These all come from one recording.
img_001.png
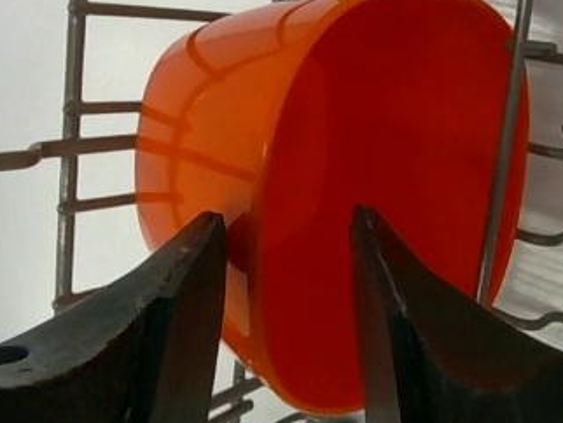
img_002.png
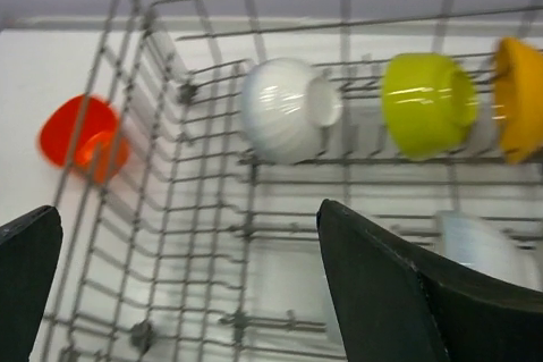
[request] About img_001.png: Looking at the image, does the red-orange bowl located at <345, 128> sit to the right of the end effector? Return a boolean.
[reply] true
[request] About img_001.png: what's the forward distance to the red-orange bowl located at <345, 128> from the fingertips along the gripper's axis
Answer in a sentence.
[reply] The red-orange bowl located at <345, 128> is 6.9 cm ahead.
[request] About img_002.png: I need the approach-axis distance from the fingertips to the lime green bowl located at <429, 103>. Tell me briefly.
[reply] 21.9 cm.
